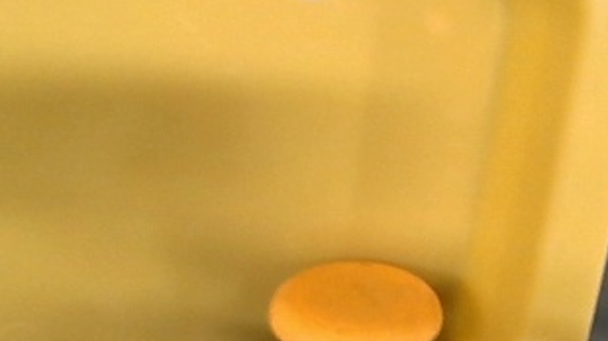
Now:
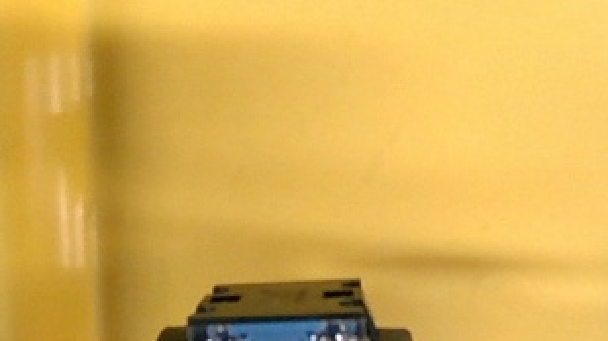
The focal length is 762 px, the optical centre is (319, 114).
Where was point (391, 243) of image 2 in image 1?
out of view
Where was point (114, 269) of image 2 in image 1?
out of view
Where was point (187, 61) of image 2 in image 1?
out of view
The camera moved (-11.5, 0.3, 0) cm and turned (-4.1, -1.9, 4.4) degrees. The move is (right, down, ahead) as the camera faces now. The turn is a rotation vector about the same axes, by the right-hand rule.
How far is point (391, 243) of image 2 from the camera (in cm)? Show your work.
Match in image 1: out of view, so can't triangulate
Depth ≈ 19.8 cm
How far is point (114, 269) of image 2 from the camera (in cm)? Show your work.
Match in image 1: out of view, so can't triangulate
Depth ≈ 20.1 cm
